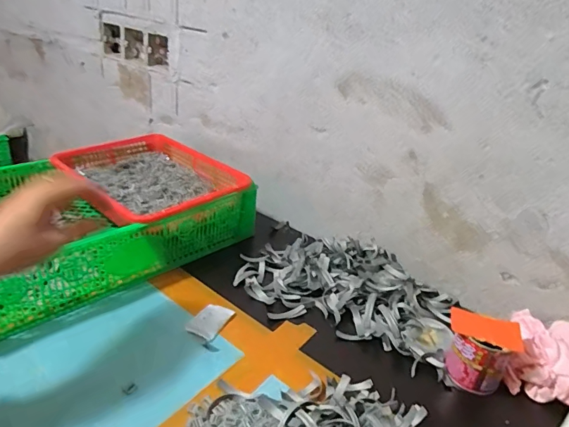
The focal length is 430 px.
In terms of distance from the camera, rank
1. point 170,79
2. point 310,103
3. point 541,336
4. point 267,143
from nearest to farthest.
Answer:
point 541,336, point 310,103, point 267,143, point 170,79

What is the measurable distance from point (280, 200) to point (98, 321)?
0.402 m

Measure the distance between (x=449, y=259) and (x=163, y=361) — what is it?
440mm

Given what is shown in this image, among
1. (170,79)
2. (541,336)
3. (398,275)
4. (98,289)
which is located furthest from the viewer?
(170,79)

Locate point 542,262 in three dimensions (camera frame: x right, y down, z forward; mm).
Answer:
(351, 67, 581)

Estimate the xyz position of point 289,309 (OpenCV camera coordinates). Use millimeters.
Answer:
(8, 138, 610)

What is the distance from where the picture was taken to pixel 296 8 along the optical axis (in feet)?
2.271

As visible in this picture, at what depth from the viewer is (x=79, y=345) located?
19.80 inches

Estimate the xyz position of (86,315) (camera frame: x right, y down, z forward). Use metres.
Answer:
(-0.256, 0.132, 0.553)

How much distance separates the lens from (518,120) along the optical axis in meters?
0.547

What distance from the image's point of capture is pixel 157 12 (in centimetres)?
91.9

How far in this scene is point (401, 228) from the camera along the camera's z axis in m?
0.694

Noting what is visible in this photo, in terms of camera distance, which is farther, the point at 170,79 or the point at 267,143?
the point at 170,79

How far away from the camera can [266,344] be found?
544 millimetres

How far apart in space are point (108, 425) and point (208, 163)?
49.3 cm

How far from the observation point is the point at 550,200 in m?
0.554

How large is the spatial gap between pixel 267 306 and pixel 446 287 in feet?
0.941

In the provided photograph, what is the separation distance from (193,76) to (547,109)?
650 millimetres

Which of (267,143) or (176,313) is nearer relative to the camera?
(176,313)

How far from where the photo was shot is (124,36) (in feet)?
3.332

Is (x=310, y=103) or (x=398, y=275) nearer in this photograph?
(x=398, y=275)

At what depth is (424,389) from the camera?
0.519 meters

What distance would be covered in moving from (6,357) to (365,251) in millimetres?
494
